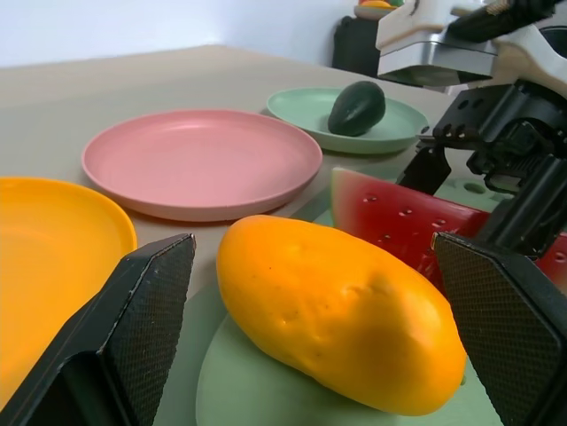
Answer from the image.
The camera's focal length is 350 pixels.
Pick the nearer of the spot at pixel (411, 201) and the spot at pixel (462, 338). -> The spot at pixel (462, 338)
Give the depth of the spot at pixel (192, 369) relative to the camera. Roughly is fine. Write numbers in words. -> Six inches
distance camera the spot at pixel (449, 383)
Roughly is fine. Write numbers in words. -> Four inches
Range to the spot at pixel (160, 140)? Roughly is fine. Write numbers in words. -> Thirteen inches
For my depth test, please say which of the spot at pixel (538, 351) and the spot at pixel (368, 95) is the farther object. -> The spot at pixel (368, 95)
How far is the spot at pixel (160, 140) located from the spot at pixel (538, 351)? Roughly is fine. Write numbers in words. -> Thirteen inches
